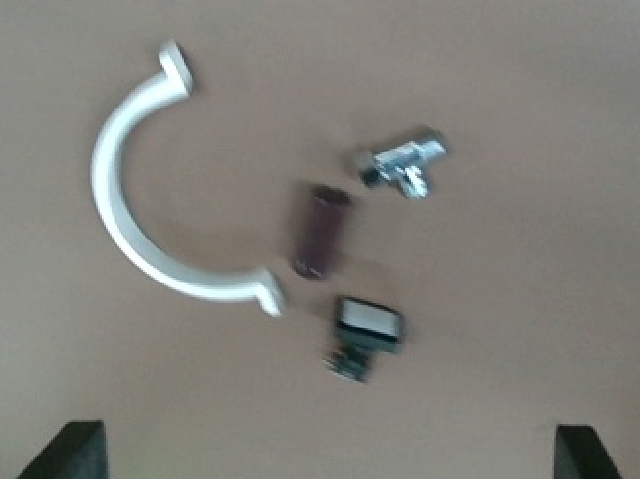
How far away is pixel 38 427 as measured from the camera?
25.55 inches

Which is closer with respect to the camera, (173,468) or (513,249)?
(513,249)

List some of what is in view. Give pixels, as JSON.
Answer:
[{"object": "half ring", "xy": [112, 196]}]

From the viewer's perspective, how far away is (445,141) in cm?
51.3

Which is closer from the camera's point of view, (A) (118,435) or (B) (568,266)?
(B) (568,266)

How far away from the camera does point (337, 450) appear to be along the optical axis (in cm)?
63.9

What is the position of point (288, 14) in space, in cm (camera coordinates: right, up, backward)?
(-2.0, 14.6, -48.3)

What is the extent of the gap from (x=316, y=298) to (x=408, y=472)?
18.2 cm

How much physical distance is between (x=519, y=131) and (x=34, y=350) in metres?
0.406

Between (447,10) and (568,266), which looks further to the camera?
(568,266)

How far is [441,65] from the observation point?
1.606ft

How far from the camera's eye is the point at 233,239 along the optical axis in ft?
1.831

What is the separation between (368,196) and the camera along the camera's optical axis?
21.08 inches

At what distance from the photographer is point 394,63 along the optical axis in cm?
49.1

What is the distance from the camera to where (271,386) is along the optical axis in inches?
24.19

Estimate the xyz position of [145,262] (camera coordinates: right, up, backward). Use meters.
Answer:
(-0.122, -0.015, -0.548)

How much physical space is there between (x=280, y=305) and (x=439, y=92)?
0.201m

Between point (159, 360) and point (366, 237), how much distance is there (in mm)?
195
